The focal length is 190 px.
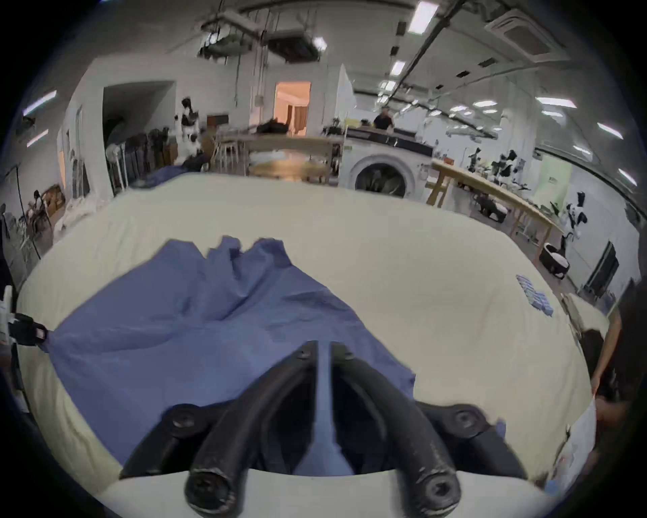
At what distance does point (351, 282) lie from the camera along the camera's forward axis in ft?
1.00

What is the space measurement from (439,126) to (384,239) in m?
7.91

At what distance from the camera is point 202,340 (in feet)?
0.50

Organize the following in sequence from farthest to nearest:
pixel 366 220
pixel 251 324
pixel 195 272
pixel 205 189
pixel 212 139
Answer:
pixel 212 139, pixel 205 189, pixel 366 220, pixel 195 272, pixel 251 324

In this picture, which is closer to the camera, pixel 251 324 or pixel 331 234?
pixel 251 324

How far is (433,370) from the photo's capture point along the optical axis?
19.1cm

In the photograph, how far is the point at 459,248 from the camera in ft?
1.51

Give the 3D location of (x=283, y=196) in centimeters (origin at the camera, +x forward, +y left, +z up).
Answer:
(59.7, 12.9, 20.5)

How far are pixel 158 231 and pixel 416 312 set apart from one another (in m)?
0.59

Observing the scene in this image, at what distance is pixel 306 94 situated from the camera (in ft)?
14.57

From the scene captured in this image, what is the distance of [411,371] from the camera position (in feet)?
0.62

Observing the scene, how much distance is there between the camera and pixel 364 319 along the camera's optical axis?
25.0cm

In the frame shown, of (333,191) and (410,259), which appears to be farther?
(333,191)

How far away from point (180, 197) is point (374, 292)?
2.275 feet

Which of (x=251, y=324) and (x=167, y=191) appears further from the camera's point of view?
(x=167, y=191)

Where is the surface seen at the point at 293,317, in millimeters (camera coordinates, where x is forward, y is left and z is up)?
(164, 26, -51)

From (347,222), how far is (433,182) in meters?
1.02

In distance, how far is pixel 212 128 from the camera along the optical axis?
365.7 centimetres

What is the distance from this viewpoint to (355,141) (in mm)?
1043

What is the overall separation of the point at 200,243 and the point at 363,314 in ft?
1.11

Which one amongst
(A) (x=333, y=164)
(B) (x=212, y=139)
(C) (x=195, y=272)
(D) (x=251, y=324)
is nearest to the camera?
(D) (x=251, y=324)

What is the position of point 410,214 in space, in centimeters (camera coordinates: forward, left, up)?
(61.4, -30.6, 15.7)

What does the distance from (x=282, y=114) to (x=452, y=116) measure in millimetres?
6106
